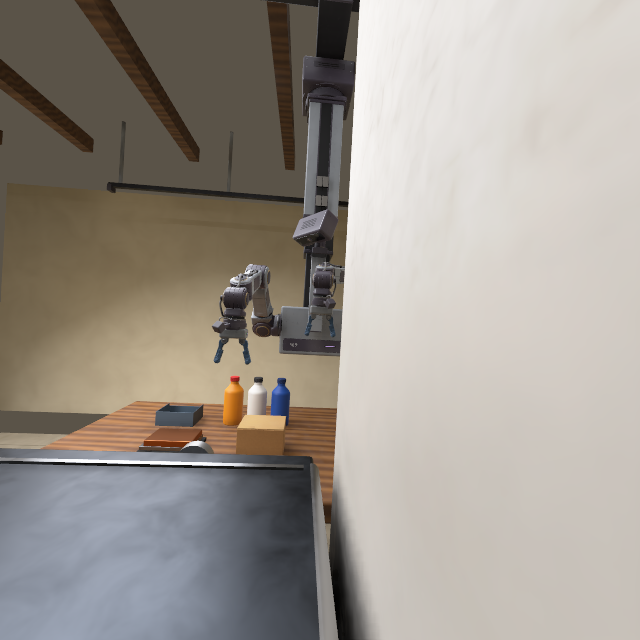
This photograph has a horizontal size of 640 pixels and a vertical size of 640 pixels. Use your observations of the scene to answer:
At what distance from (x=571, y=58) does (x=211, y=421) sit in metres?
1.38

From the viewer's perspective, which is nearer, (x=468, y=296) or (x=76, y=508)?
(x=468, y=296)

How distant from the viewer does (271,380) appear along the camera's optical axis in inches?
142.68

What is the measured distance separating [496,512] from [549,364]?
0.06m

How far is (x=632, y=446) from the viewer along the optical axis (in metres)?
0.06

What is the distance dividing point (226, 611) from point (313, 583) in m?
0.08

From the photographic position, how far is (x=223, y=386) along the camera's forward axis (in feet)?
11.77

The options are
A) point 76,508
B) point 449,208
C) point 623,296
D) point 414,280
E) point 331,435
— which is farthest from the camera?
point 331,435

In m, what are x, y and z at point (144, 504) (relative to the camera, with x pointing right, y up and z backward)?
(-0.238, -0.251, -0.392)

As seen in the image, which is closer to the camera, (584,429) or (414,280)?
(584,429)

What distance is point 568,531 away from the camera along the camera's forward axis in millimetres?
76

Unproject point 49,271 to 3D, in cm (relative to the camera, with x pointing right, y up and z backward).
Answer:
(-323.9, 58.1, -345.5)

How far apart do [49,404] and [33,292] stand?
1353 millimetres

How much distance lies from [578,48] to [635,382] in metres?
0.09

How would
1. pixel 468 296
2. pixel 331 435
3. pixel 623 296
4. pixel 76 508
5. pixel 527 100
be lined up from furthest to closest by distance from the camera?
1. pixel 331 435
2. pixel 76 508
3. pixel 468 296
4. pixel 527 100
5. pixel 623 296

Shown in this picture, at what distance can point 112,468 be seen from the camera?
47.6cm

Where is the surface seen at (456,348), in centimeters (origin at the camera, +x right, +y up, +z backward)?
(6.4, -1.3, -13.6)

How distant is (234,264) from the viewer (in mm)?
3591

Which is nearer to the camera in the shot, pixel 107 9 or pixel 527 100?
pixel 527 100

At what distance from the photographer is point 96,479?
17.44 inches

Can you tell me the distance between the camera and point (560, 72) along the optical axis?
0.09 meters

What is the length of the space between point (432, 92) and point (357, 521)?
0.39 meters

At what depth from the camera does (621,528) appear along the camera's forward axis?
64 mm
